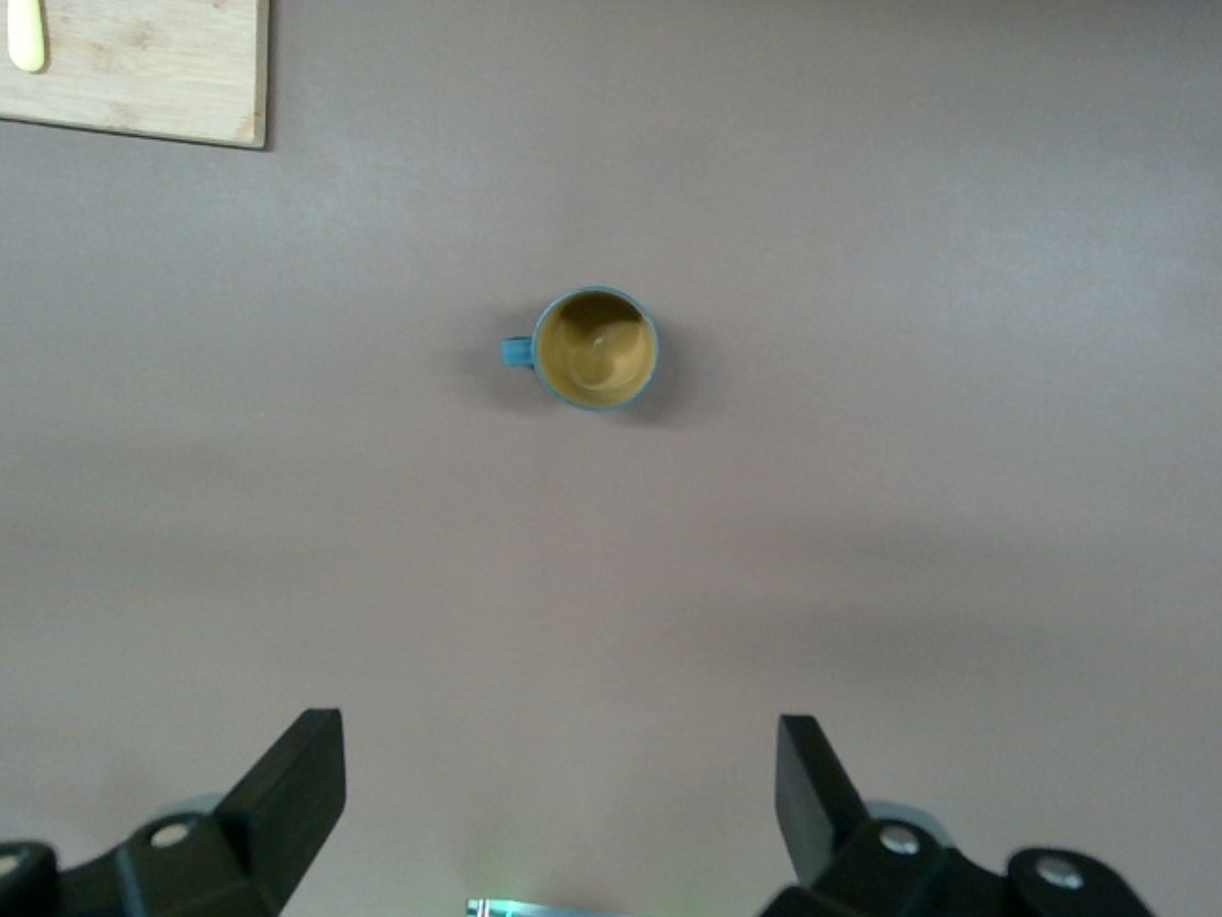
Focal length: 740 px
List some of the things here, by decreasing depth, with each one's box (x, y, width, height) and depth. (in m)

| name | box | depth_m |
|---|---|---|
| blue mug | [500, 287, 161, 124] | 0.576 |
| wooden cutting board | [0, 0, 269, 147] | 0.527 |

